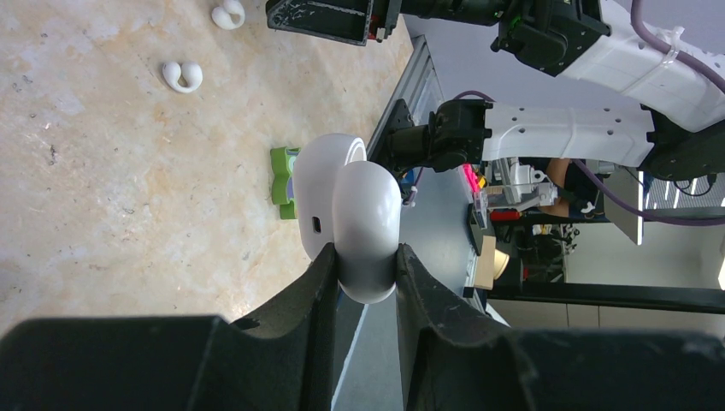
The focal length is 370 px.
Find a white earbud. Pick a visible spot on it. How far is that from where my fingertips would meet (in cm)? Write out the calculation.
Where the fingertips would meet: at (368, 253), depth ≈ 14.9 cm
White earbud: at (190, 70), depth ≈ 27.2 cm
Ahead = object depth − fingertip depth = 27.2 − 14.9 = 12.3 cm
Right of the fingertips ≈ -13.2 cm
Down from the fingertips ≈ -11.9 cm
Total distance = √(ahead² + right² + down²) = √(12.3² + (-13.2)² + (-11.9)²) = 21.6 cm
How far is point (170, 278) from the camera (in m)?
0.264
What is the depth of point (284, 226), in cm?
37.0
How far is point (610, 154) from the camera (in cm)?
45.4
